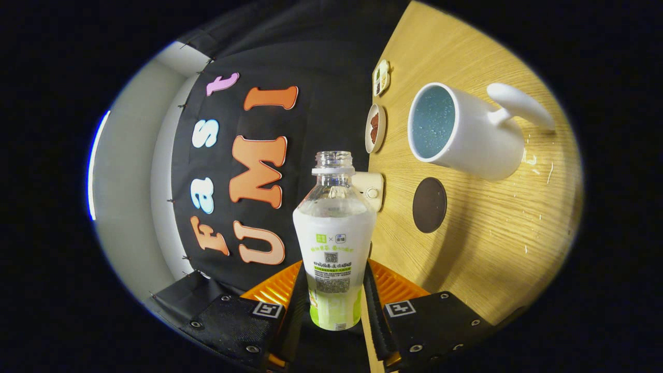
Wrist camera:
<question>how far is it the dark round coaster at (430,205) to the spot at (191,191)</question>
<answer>113.1 cm</answer>
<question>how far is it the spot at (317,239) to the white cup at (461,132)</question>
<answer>10.5 cm</answer>
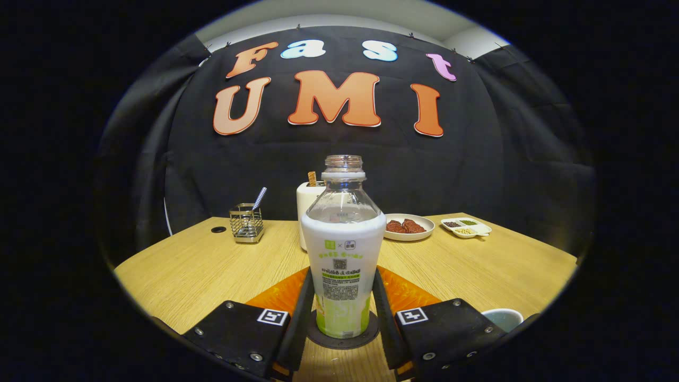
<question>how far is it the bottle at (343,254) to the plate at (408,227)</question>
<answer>40.2 cm</answer>
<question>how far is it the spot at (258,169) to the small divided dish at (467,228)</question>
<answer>72.6 cm</answer>
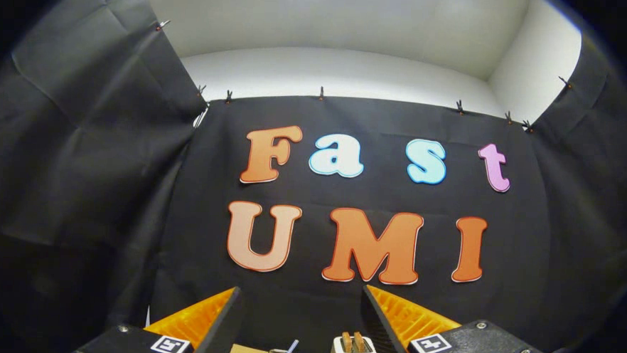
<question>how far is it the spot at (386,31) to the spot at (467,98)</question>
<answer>104.1 cm</answer>
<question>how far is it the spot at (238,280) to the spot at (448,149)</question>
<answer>106.0 cm</answer>
